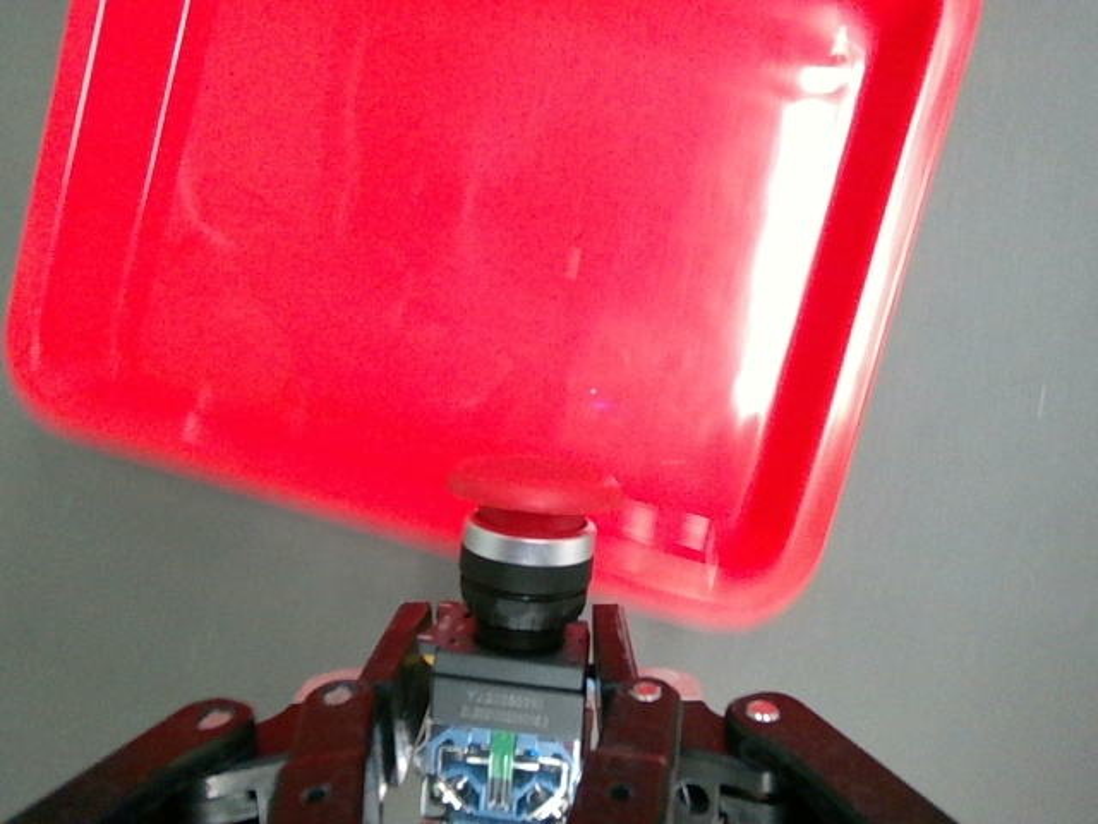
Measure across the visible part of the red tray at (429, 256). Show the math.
Real span ~ 33.3 cm
Opposite edges: (55, 84), (888, 328)
Span in pixels = sqrt((888 - 55)**2 + (328 - 84)**2) = 868 px
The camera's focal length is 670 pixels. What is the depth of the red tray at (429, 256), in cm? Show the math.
Distance = focal length * real span / span in pixels = 670 * 33.3 / 868 = 25.7 cm
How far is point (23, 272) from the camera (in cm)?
26.6
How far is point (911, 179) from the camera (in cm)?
23.7
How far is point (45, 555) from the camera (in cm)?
30.3
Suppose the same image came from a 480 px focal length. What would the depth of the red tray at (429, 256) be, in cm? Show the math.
Distance = focal length * real span / span in pixels = 480 * 33.3 / 868 = 18.4 cm
